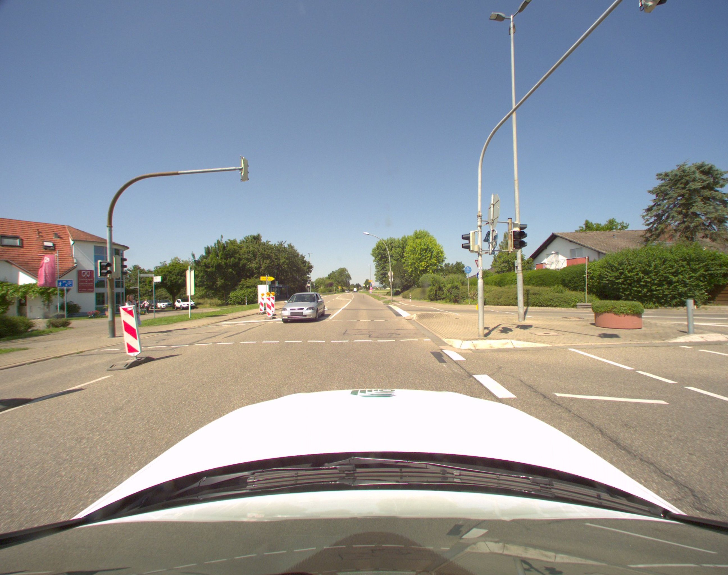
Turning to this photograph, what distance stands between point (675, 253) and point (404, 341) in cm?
1616

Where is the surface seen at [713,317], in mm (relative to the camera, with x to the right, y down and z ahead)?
(13592, 1224, 10747)

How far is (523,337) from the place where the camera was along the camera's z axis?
794 cm

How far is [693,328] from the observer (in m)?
8.52

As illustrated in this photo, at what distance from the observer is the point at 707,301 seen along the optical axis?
13.8 metres

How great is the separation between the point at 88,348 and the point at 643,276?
23922 mm

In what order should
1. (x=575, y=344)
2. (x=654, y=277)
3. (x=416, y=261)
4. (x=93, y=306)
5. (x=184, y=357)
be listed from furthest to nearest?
1. (x=416, y=261)
2. (x=93, y=306)
3. (x=654, y=277)
4. (x=575, y=344)
5. (x=184, y=357)

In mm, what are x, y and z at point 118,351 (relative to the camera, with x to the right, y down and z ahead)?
(-6972, 1812, 7591)

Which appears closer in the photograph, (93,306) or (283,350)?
(283,350)

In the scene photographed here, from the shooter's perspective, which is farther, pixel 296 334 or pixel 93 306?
pixel 93 306

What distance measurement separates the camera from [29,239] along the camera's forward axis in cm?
2793

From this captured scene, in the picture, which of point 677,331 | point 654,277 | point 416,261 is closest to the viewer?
point 677,331

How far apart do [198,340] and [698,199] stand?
2554 centimetres

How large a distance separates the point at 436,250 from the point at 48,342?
1973 inches

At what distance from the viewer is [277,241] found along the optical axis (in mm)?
57483

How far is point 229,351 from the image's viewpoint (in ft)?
22.4

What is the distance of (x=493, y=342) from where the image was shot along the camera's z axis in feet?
22.8

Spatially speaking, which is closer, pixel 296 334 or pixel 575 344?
pixel 575 344

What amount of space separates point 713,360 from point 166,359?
450 inches

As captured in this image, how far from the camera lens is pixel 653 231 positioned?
696 inches

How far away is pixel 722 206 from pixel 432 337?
2032 cm

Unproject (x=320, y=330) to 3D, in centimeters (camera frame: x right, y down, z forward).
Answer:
(-179, 160, 994)

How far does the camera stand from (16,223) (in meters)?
28.4
